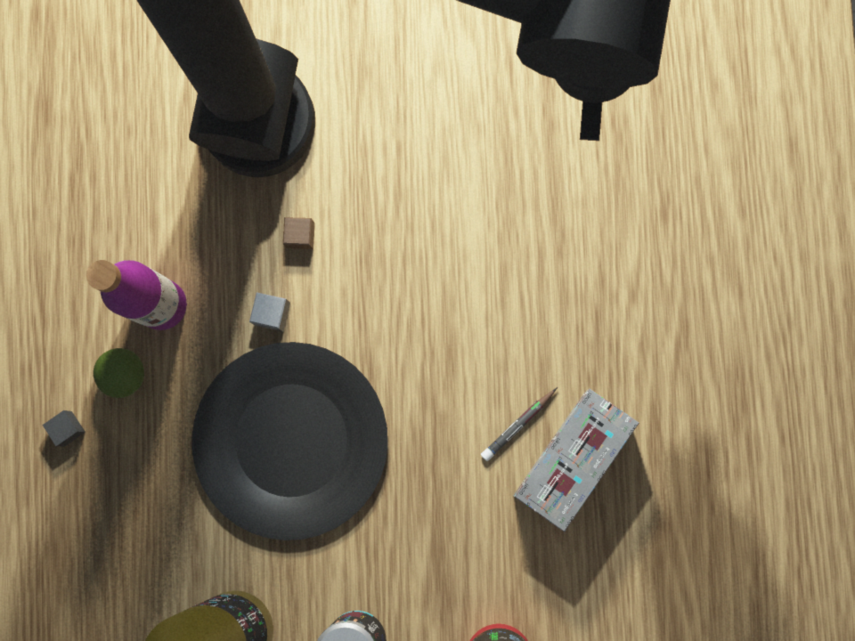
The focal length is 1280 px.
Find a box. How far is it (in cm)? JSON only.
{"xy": [575, 459], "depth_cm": 136.4}
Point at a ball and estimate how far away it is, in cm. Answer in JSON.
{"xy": [118, 372], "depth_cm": 142.4}
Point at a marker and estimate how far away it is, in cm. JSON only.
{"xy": [516, 426], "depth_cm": 143.9}
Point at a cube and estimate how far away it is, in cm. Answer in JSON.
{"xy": [63, 428], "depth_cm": 144.7}
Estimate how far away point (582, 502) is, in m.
1.359
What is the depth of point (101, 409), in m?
1.477
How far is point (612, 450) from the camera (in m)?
1.363
